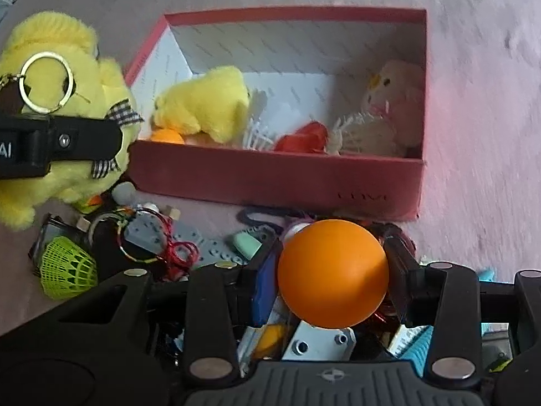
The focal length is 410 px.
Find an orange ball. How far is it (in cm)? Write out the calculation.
Pixel: (333, 264)
Edges: (333, 219), (333, 328)
Size in pixels = 328 - 219 = 109 px
True size ≈ 3.4 cm
Depth = focal length × true size / size in pixels = 410 × 3.4 / 109 = 12.8 cm
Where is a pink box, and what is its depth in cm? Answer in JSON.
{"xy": [318, 56], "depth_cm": 43.4}
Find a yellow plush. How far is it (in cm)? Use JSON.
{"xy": [210, 104], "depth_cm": 39.2}
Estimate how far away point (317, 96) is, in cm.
43.6
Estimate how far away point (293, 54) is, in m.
0.436
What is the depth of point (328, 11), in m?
0.379
